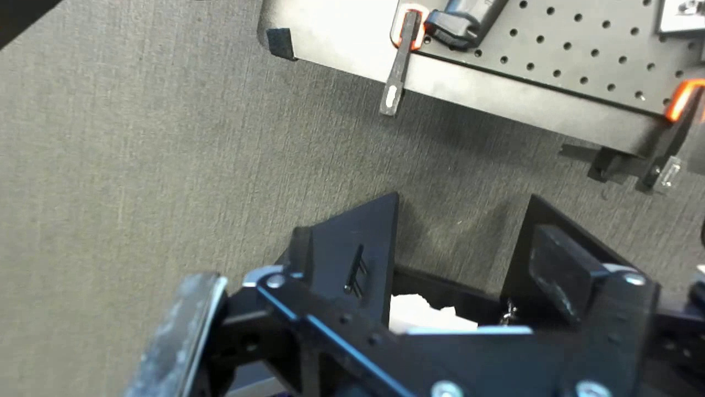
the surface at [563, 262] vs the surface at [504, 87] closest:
surface at [563, 262]
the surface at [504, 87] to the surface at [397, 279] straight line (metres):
0.842
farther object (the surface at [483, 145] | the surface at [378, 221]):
surface at [483, 145]
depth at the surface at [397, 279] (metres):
1.177
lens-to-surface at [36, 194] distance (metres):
1.468
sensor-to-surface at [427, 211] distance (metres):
1.235
